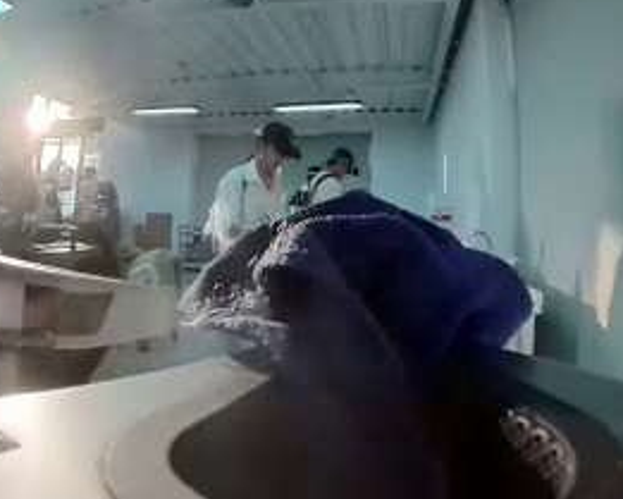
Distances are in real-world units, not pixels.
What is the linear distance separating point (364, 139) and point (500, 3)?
8.615 ft

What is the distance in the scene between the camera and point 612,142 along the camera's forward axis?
2.824 feet

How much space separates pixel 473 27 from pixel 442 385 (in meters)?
2.74

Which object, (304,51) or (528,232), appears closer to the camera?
(528,232)

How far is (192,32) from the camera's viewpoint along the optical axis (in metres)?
2.98

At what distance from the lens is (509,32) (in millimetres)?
1713

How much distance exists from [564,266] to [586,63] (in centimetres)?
82.2

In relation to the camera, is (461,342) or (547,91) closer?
(461,342)

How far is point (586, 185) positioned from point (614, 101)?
34.2 cm

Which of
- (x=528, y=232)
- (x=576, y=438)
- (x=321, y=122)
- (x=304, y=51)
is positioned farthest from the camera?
(x=321, y=122)

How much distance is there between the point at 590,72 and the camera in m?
0.92

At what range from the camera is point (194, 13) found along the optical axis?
2404mm

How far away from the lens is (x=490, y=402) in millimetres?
79

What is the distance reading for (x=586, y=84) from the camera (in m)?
0.97

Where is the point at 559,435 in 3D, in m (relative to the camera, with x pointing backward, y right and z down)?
(-0.057, 0.045, 0.038)

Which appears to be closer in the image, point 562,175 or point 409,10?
point 562,175

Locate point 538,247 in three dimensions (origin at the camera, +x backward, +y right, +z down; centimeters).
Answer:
(-153.3, 108.2, 2.6)

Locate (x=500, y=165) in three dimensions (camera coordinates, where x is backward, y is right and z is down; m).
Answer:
(-1.841, 1.079, -0.456)

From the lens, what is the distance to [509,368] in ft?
0.26

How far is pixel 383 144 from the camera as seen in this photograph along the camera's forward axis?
4225 mm

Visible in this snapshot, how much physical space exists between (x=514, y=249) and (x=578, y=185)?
0.79 meters

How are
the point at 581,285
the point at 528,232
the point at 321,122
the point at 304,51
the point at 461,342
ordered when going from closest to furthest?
the point at 461,342 → the point at 581,285 → the point at 528,232 → the point at 304,51 → the point at 321,122
